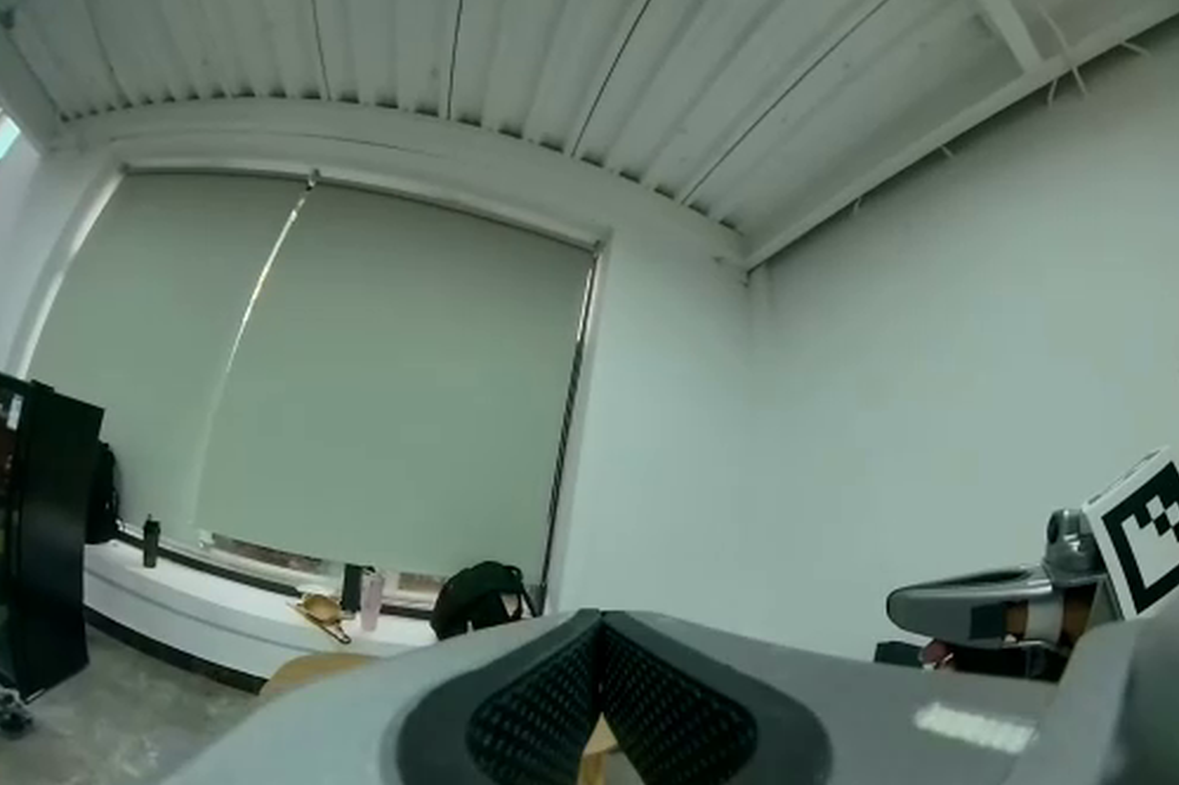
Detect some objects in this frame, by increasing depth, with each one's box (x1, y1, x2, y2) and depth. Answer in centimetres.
- pink bottle: [358, 568, 384, 632], 126.2 cm
- black backpack: [429, 561, 538, 641], 128.1 cm
- black bottle: [340, 563, 363, 613], 137.0 cm
- window blind: [198, 186, 592, 580], 152.5 cm

